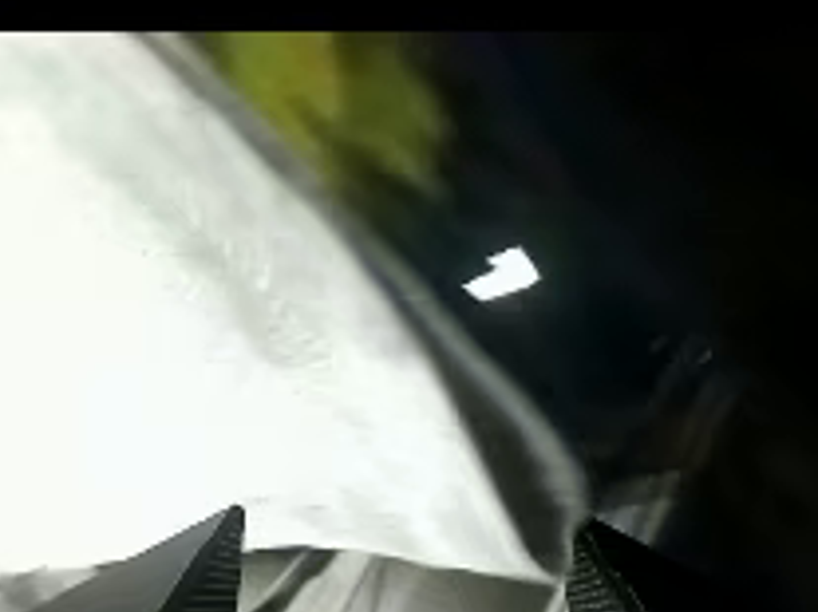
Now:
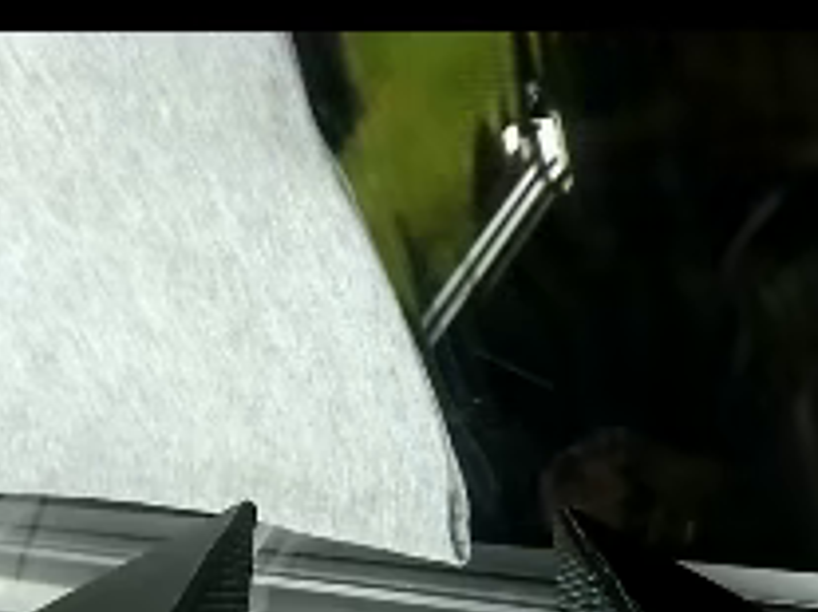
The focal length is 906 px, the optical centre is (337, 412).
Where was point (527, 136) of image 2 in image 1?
moved
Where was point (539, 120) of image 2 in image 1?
moved
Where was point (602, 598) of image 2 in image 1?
on the gripper
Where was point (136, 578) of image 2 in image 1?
on the gripper
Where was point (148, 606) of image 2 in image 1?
on the gripper
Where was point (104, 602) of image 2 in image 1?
on the gripper
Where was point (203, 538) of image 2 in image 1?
on the gripper
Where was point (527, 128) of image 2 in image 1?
moved
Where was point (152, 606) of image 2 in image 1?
on the gripper
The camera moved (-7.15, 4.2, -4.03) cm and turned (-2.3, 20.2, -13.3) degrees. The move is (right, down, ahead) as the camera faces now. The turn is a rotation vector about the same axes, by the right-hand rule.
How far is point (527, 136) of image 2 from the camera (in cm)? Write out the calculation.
In image 1: it moved, so can't triangulate
Estimated depth ≈ 17.5 cm
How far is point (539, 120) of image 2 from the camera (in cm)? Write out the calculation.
In image 1: it moved, so can't triangulate
Estimated depth ≈ 17.2 cm
